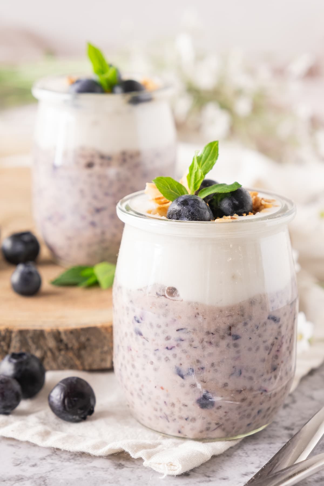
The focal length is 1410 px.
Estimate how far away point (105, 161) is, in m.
0.664
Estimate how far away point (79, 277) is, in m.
0.665
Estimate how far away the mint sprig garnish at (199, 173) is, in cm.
54.9
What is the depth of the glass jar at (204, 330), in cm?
54.0
